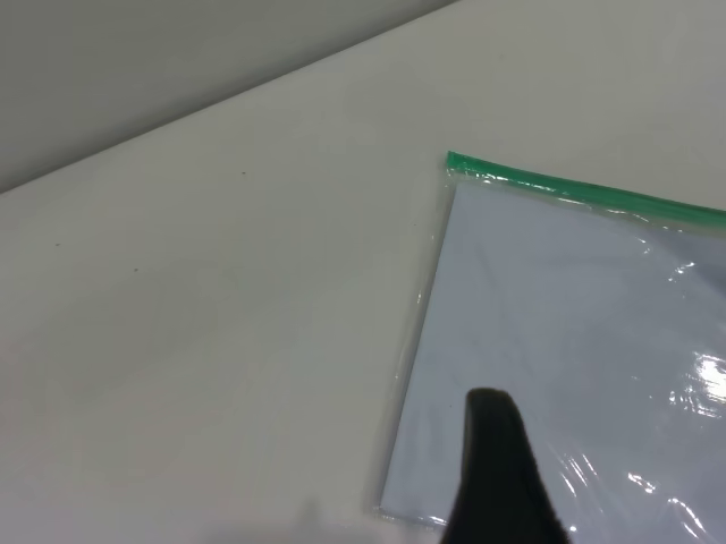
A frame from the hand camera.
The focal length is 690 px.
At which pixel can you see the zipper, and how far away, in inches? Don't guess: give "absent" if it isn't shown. <590, 192>, 18.5 inches
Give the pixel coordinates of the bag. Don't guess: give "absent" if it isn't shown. <567, 340>
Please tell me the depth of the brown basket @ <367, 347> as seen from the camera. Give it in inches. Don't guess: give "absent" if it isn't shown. absent
